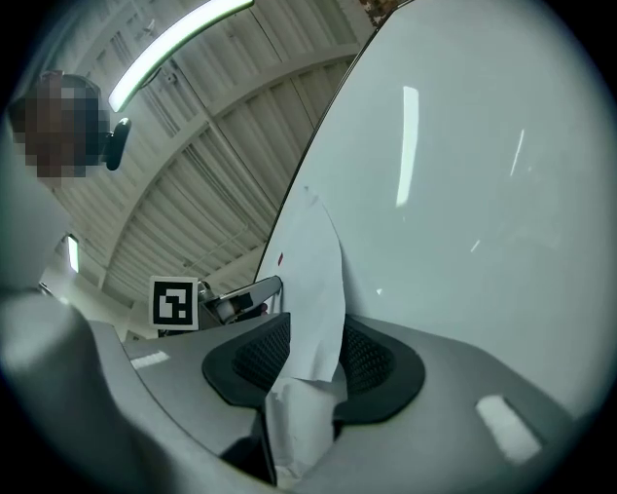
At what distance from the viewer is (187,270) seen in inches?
74.95

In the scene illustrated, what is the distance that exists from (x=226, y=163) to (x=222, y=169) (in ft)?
0.233

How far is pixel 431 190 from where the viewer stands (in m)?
0.063

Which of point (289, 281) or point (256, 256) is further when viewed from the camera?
point (256, 256)

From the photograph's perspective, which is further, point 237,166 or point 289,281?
point 237,166

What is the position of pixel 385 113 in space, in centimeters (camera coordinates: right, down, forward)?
(6.9, -12.0, 9.4)

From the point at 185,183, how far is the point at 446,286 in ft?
6.144

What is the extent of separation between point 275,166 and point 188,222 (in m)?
1.226

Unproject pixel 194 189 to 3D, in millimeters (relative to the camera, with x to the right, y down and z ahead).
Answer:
(-1197, -590, 1249)

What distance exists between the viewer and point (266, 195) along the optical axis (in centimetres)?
152.5

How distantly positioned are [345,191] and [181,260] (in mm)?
2513

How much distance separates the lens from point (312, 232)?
0.152 metres

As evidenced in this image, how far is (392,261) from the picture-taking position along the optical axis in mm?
82

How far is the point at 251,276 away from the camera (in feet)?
7.593

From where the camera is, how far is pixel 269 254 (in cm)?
38.4

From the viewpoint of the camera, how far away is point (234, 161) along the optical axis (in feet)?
3.924

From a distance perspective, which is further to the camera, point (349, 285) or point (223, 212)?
point (223, 212)

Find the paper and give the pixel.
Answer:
(314,280)
